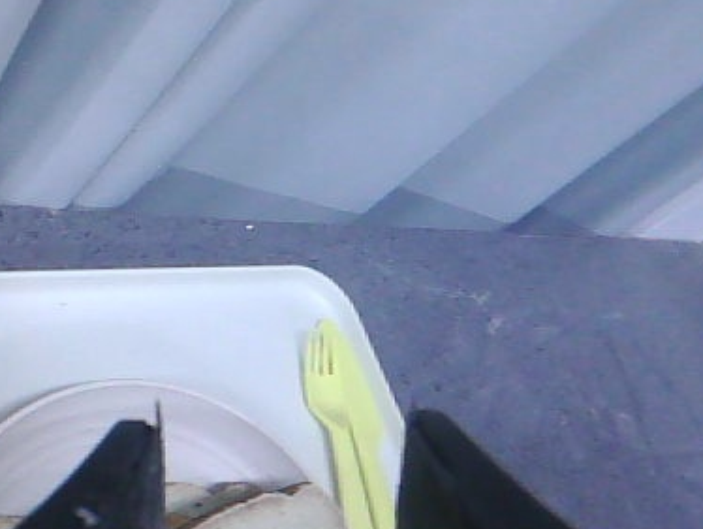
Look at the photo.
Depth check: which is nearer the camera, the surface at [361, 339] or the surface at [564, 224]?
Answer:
The surface at [361, 339].
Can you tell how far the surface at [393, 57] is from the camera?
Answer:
50.5 centimetres.
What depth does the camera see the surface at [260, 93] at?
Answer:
50.1 centimetres.
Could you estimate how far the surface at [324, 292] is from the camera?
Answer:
52.5 centimetres.
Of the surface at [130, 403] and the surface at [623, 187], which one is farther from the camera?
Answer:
The surface at [623, 187].
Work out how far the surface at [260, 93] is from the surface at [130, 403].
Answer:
18.9 centimetres.
